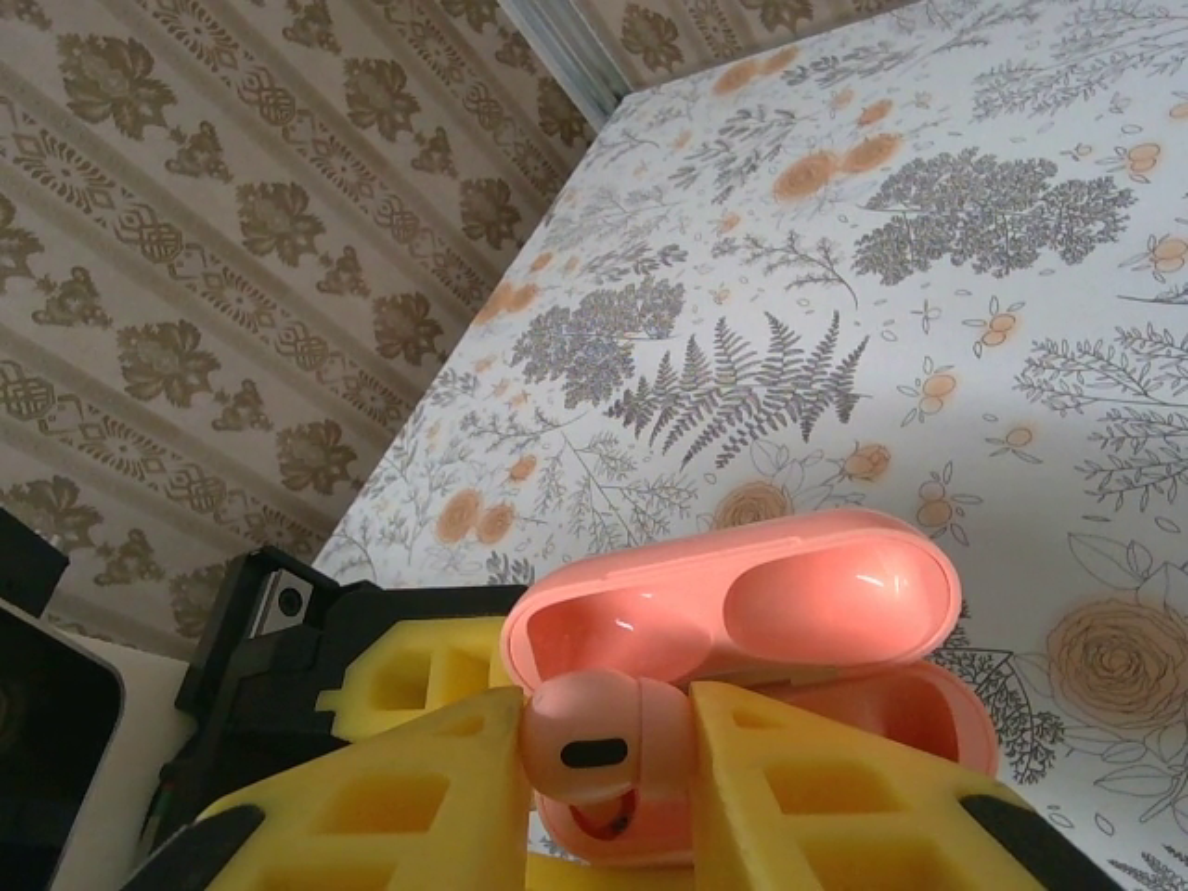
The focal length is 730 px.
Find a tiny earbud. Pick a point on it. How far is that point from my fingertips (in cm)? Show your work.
Where the fingertips would meet: pixel (608, 721), depth ≈ 9.3 cm
Tiny earbud: pixel (580, 728), depth ≈ 8.1 cm
Forward = object depth − fingertip depth = 8.1 − 9.3 = -1.2 cm
Right of the fingertips ≈ -0.3 cm
Down from the fingertips ≈ -0.4 cm
Total distance = √(forward² + right² + down²) = √((-1.2)² + (-0.3)² + (-0.4)²) = 1.3 cm
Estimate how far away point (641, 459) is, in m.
0.396
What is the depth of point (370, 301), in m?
0.640
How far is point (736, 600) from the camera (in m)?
0.096
